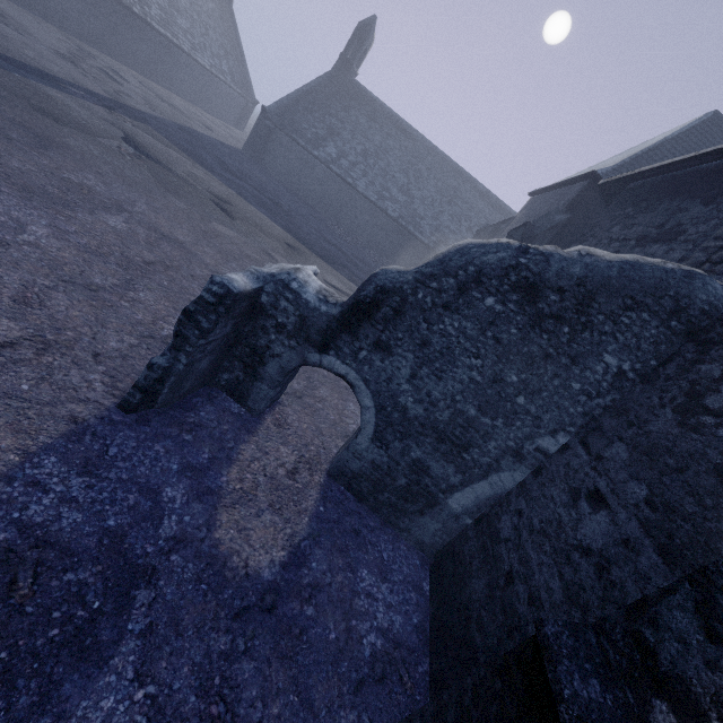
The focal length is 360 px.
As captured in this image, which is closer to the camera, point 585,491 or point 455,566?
point 585,491

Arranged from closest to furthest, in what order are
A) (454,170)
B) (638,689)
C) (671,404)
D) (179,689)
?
1. (638,689)
2. (179,689)
3. (671,404)
4. (454,170)

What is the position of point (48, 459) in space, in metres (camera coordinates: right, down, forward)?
(-2.68, 0.83, 3.09)

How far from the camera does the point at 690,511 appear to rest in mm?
2639

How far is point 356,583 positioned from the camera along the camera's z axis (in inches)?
158

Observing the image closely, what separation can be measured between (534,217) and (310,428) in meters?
13.0

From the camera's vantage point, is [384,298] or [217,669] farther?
[384,298]

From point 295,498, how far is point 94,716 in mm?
2423

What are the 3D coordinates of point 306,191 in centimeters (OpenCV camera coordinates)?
(-400, -1241, 2639)

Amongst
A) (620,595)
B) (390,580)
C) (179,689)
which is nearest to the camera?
(179,689)

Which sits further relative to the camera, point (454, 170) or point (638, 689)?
point (454, 170)

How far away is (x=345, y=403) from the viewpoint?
6973mm

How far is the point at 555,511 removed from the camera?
12.1 ft

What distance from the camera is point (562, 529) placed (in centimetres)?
349

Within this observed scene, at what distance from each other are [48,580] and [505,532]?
4.16 meters

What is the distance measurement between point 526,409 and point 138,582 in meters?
4.10

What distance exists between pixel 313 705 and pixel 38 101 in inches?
546

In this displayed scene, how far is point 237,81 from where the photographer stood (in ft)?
110

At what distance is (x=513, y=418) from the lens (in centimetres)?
429

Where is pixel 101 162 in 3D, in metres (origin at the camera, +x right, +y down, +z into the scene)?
(-6.28, -4.81, 8.72)

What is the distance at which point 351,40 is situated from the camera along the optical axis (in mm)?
27703

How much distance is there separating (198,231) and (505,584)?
9.61 metres

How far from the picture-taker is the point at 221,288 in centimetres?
383
